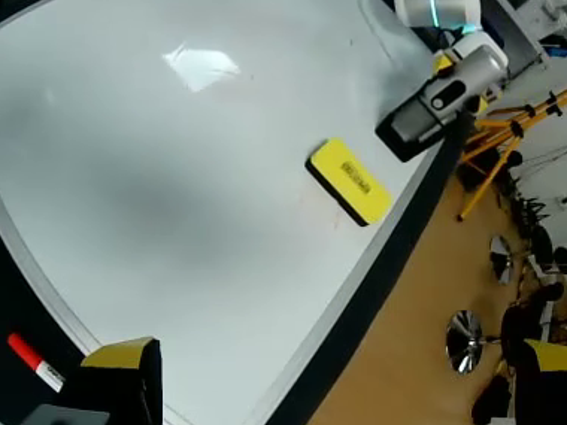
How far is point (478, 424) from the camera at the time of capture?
126.0 centimetres

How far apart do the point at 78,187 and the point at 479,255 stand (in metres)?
2.106

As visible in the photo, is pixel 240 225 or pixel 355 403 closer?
pixel 240 225

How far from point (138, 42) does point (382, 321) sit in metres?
1.325

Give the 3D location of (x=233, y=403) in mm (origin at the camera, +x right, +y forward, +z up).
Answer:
(-53, 249, -173)

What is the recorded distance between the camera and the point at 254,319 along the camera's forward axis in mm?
287

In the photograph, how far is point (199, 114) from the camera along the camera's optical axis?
33.4 centimetres

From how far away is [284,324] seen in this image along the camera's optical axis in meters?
0.298

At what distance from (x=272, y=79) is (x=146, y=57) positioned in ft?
0.560

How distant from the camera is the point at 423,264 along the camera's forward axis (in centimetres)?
148.4

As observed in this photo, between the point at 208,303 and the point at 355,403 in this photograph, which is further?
the point at 355,403

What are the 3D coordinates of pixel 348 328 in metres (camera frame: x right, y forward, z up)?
(0.069, 0.330, -0.130)

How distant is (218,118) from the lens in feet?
1.129

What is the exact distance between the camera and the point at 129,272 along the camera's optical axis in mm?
254

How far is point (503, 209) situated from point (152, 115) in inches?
103.46

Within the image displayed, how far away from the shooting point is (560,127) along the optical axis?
5.589ft

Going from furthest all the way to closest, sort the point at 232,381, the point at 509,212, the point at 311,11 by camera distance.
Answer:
1. the point at 509,212
2. the point at 311,11
3. the point at 232,381
